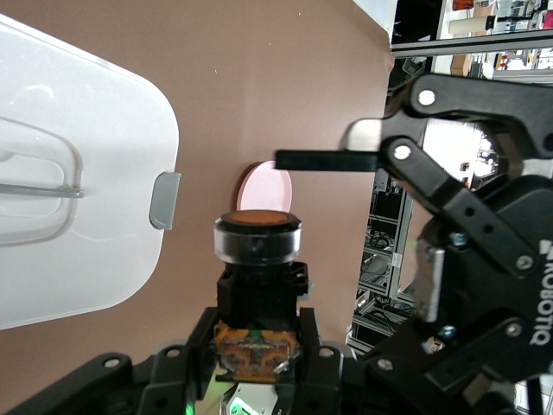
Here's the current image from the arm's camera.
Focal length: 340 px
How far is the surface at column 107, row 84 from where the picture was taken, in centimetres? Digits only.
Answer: 29.8
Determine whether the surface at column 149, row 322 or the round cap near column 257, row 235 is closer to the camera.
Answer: round cap near column 257, row 235
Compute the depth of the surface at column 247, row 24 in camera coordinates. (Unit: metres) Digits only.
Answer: 0.618
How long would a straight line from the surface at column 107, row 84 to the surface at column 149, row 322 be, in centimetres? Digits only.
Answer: 41.9
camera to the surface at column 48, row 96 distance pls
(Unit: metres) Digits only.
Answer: 0.263
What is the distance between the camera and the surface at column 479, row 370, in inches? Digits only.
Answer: 5.2
